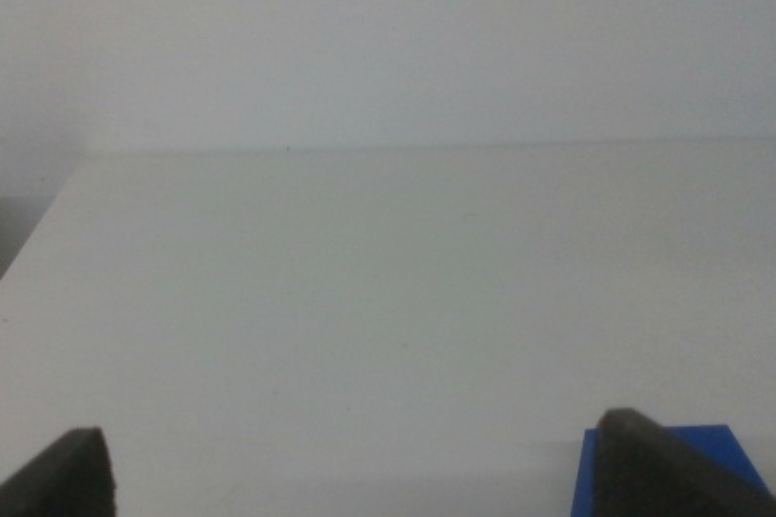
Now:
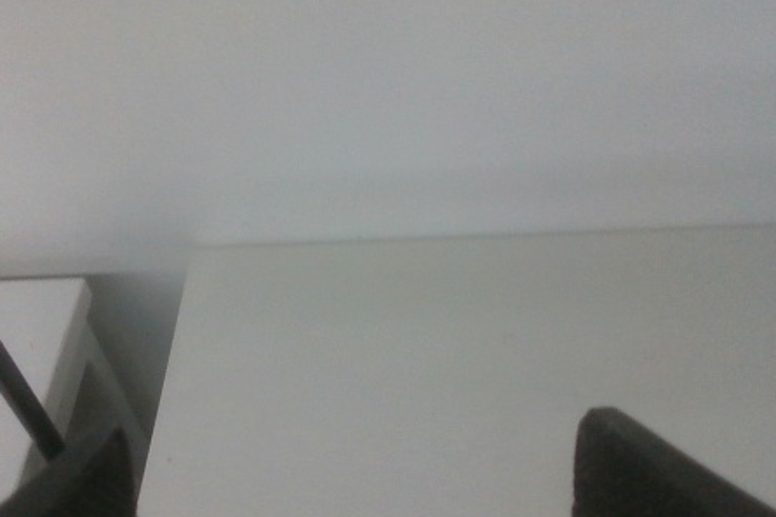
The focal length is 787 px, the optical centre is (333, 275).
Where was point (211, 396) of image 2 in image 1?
[71, 267]
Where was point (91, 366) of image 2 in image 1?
out of view
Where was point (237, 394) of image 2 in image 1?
[106, 265]
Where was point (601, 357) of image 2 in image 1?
[560, 236]
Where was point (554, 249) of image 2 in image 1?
[499, 163]
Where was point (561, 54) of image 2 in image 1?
out of view
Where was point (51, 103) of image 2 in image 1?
out of view
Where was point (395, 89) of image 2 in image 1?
out of view
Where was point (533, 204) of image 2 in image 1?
[474, 107]
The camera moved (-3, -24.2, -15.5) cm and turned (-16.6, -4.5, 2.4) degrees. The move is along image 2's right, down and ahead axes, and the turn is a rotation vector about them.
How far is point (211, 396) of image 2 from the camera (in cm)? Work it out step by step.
In image 1: (71, 267)
Lens distortion: small
With the camera's turn undone = (71, 267) rotated by (16.6, 4.5, -2.4) degrees = (124, 45)
Parallax in y = 45 - 396 = -351 px
Pixels from centre = 45 - 275 = -230 px
Depth = (focal length * move down - pixels from centre * move ahead) / parallax = (787 * (-24.2) - (-230) * (-15.5)) / (-351) = (-19045.4 - 3565) / (-351) = -22610.4 / (-351) = 64.4 cm
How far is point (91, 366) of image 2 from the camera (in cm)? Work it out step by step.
In image 1: out of view, so can't triangulate
Depth by eye ≈ 78.9 cm
